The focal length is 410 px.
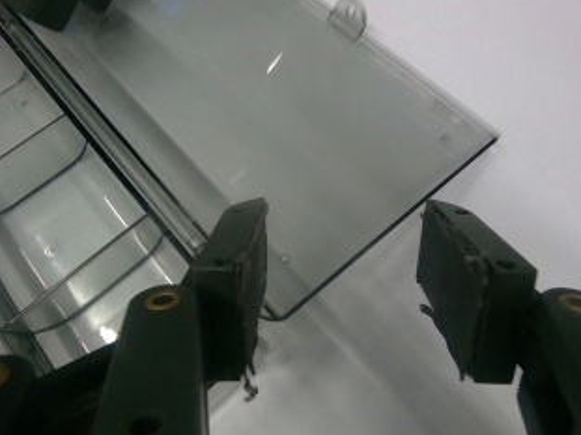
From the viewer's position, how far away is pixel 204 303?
73 mm

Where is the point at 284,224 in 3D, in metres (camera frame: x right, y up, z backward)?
(-0.002, -0.003, -0.166)

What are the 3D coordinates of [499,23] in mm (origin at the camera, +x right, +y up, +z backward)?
(105, 98, -198)

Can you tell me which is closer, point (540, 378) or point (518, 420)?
point (540, 378)

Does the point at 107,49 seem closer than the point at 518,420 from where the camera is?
No

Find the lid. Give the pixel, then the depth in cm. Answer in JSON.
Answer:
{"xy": [283, 111], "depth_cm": 18.6}

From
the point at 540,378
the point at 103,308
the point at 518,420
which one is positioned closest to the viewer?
the point at 540,378

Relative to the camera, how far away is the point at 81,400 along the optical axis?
6.3 cm

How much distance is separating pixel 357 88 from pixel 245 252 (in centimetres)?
13.6

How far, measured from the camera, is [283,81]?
192mm

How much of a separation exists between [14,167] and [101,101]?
0.157 feet

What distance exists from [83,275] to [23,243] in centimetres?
3.1

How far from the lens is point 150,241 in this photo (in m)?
0.165

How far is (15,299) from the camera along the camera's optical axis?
0.160 m

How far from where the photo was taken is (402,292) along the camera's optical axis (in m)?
0.153

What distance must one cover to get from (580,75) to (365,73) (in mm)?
101

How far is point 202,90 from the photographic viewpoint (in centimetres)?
19.3

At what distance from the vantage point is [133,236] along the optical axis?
16.6 cm
